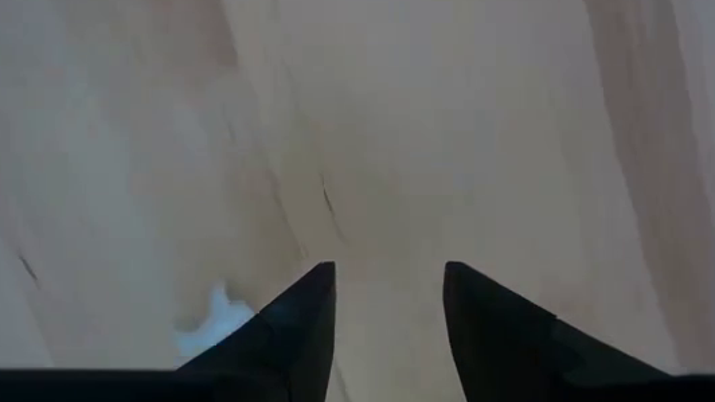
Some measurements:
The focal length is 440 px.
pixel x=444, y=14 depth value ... 13.8 cm.
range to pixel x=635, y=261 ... 15.3 cm.
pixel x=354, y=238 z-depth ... 14.6 cm.
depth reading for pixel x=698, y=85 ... 14.7 cm.
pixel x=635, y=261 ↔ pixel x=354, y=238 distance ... 9.9 cm.
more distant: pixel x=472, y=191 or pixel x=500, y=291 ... Pixel x=472, y=191.
